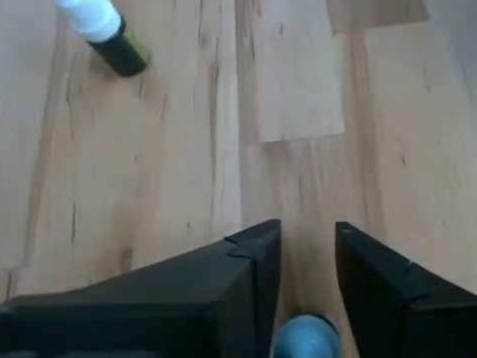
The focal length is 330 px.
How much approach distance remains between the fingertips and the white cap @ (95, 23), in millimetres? 43mm.
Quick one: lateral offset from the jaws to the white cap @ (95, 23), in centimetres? Should be 8.3cm to the left.
